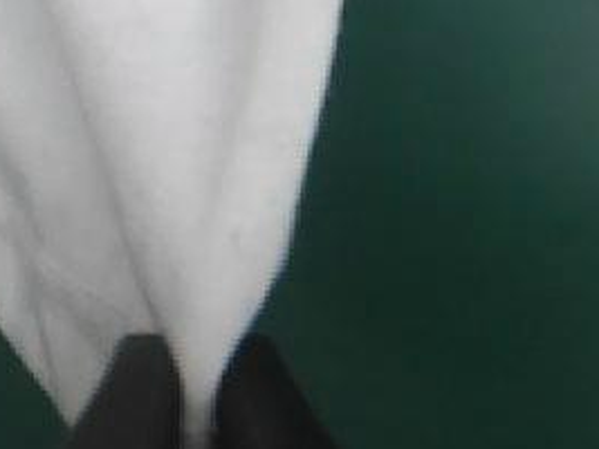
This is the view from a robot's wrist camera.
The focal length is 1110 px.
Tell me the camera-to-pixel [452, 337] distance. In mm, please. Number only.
191
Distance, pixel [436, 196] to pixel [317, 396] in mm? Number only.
41
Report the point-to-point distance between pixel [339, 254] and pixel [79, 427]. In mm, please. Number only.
98
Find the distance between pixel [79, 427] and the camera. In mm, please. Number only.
97
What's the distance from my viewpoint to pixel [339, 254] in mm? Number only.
191
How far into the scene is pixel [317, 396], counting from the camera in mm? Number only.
196
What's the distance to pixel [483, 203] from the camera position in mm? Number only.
186
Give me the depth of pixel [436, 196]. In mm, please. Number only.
187
